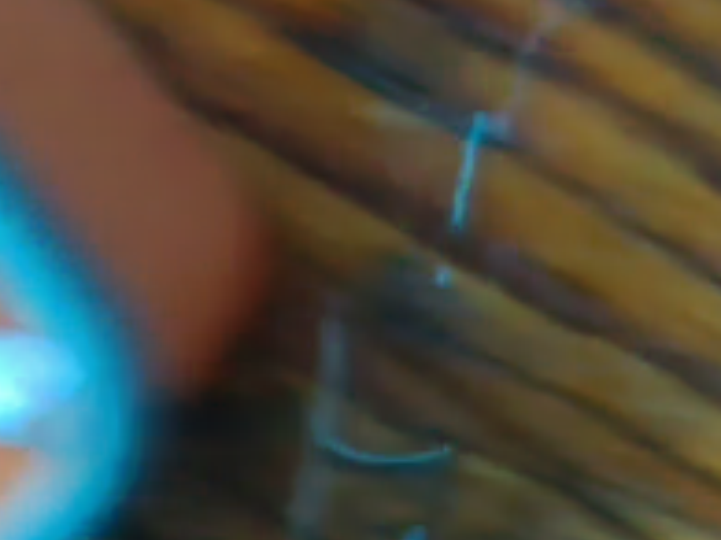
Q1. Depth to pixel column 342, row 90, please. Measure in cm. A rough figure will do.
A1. 37 centimetres

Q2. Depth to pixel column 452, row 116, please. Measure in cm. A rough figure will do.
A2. 37 centimetres

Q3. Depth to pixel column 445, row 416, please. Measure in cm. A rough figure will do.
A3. 38 centimetres

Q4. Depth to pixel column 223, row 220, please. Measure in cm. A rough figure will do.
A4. 37 centimetres

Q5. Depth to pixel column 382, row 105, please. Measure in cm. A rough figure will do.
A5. 37 centimetres

